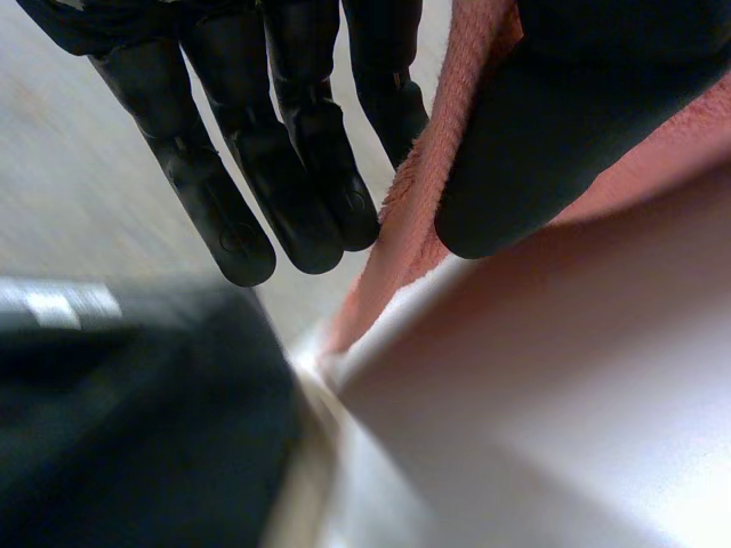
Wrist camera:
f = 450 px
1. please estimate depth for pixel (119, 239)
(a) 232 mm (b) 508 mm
b
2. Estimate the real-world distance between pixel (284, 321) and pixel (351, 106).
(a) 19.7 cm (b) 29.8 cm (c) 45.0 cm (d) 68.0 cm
b
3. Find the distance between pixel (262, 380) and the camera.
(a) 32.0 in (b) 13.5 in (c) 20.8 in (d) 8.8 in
d
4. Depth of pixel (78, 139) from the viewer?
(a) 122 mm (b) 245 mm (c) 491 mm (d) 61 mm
c
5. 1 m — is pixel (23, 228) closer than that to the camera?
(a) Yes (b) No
a
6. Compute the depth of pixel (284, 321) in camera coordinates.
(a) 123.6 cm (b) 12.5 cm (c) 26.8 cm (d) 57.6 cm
d
